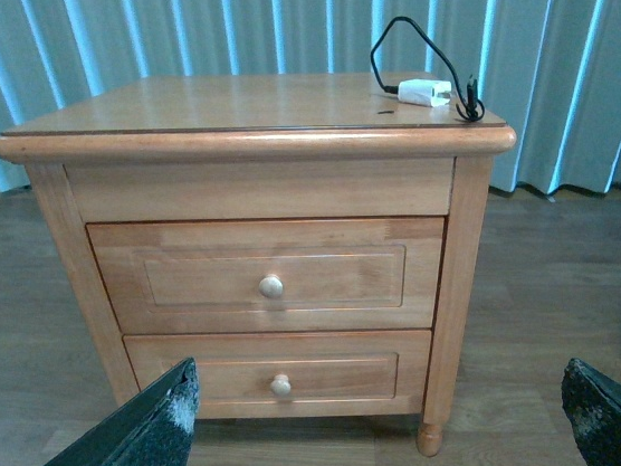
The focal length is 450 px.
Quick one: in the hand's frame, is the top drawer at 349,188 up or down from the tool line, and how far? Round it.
8 cm down
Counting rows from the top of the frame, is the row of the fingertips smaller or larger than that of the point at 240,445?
smaller
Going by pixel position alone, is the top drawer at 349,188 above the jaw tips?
yes
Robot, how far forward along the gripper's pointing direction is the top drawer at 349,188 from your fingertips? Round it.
34 cm
